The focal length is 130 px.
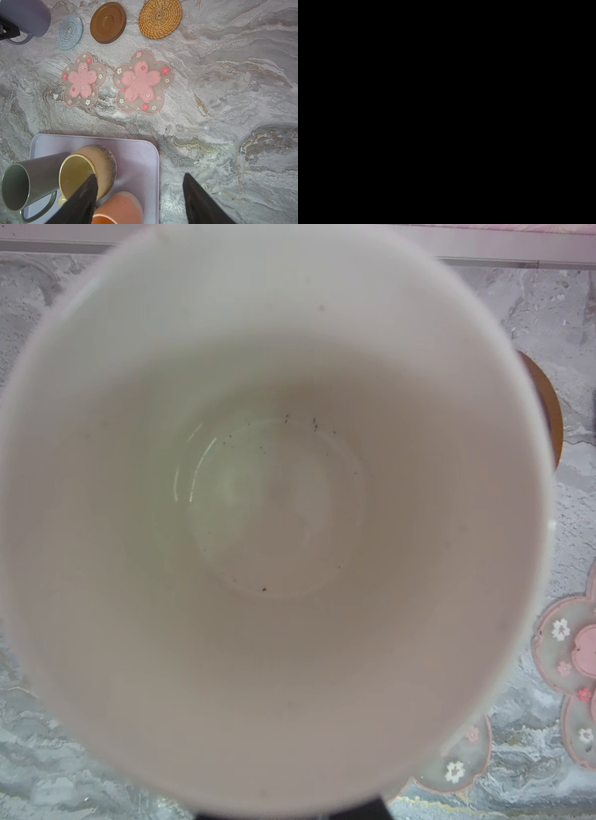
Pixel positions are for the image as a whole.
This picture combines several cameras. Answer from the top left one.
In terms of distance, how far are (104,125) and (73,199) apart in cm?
26.2

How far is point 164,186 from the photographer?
0.274 m

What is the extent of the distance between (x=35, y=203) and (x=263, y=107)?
599 mm

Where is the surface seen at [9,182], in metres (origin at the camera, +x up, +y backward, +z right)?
(-0.132, -0.231, -0.279)

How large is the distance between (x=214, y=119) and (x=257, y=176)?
116 mm

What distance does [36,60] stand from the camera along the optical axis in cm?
39.7

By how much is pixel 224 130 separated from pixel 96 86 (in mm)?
317

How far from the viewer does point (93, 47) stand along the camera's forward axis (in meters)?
0.351

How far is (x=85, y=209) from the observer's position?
0.244ft

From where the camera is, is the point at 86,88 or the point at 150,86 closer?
the point at 150,86

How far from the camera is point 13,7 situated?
217 mm

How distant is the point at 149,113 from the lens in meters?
0.296

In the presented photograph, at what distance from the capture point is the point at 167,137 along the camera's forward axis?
0.283 meters

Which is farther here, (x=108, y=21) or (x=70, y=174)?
(x=108, y=21)

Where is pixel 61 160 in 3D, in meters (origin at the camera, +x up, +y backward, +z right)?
(-0.110, -0.292, -0.214)

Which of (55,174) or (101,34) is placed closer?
(55,174)

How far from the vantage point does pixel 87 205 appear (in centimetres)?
7.7
